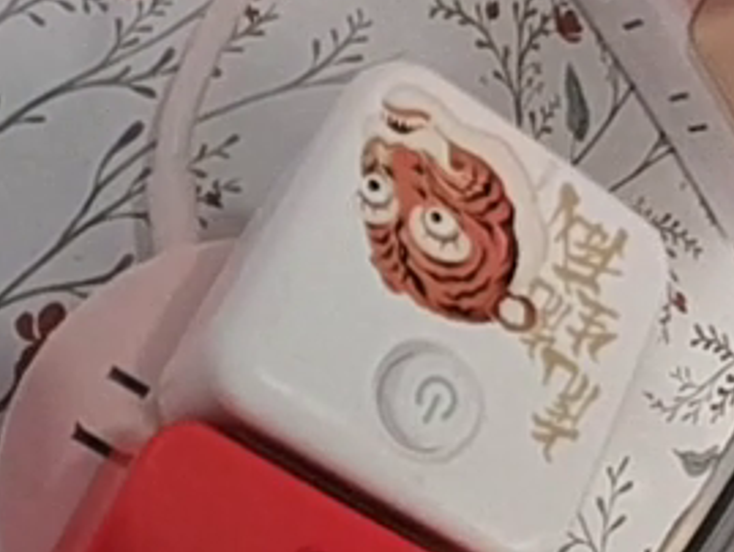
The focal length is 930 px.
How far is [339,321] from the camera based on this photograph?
0.376ft

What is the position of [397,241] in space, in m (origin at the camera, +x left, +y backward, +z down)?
(-0.004, -0.120, -0.004)

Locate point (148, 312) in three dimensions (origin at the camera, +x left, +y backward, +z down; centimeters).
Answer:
(3.7, -15.5, 0.6)

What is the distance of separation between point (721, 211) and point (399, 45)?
0.454ft

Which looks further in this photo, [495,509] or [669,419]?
[669,419]

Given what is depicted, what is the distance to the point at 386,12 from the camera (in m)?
0.246

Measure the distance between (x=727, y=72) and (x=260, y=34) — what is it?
0.144 m

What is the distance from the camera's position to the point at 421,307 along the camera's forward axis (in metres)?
0.119

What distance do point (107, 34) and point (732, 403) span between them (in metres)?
0.251

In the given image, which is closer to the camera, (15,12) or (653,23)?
(15,12)

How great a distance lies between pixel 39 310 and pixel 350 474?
10.3 centimetres

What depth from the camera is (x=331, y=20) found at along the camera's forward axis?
23.6cm

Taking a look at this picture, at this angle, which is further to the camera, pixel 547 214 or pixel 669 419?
pixel 669 419

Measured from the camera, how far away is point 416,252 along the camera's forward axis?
12.1 centimetres

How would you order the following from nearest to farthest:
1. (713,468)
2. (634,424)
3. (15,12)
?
(15,12) → (634,424) → (713,468)

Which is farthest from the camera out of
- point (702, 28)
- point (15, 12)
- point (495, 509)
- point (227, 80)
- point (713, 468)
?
point (713, 468)

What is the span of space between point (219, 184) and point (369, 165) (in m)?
0.100

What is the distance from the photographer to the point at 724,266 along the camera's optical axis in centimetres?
32.5

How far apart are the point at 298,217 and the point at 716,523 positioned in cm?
26.3

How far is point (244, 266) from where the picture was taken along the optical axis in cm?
11.5

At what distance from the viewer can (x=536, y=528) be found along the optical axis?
4.68 inches

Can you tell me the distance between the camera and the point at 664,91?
29.0 centimetres

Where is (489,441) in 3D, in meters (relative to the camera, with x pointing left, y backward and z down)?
(-0.016, -0.119, 0.021)
